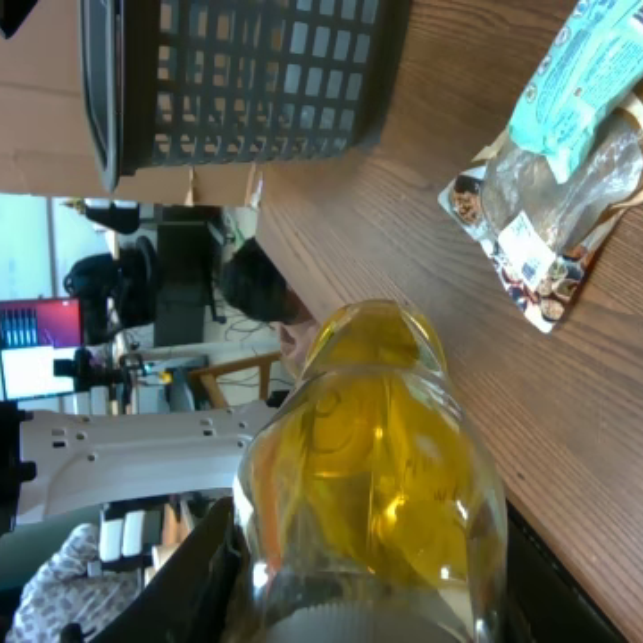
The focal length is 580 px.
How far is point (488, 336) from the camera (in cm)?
50.8
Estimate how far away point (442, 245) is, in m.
0.557
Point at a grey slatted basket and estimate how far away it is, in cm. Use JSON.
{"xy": [231, 81], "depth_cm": 51.0}
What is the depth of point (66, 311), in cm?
361.2
